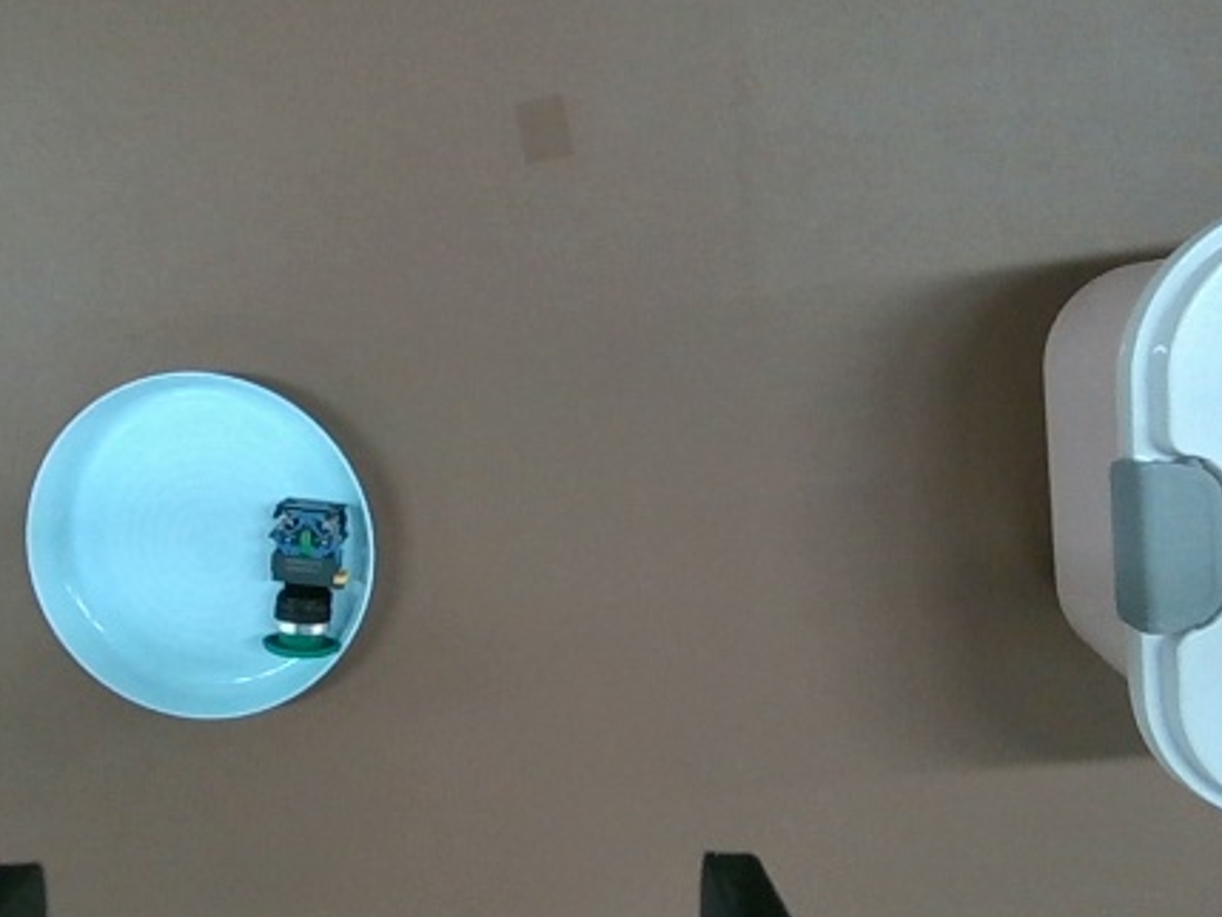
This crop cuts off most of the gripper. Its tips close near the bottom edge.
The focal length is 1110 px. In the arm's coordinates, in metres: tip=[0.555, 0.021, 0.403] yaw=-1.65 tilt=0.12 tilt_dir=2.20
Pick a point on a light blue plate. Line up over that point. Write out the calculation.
Light blue plate: at (166, 477)
Going straight down, the gripper lands at: (505, 447)
Gap right in the picture ≈ -0.178 m
Gap up in the picture ≈ -0.015 m
Picture right, in the arm's axes = (cos(yaw), sin(yaw)) = (cos(-1.65), sin(-1.65)) = (-0.079, -0.997)
Picture up, in the arm's axes = (-sin(yaw), cos(yaw)) = (0.997, -0.079)
Move = gap right * picture right + gap up * picture up = -0.178 * (-0.079, -0.997) + (-0.015) * (0.997, -0.079) = (-0.001, 0.179) m
Goal = tip + move = (0.555, 0.021) + (-0.001, 0.179) = (0.554, 0.200) m
Distance to move = sqrt((-0.001)^2 + 0.179^2) = 0.179 m
Lined up to begin with (within 0.02 m)? 0.179 >= 0.02, so no
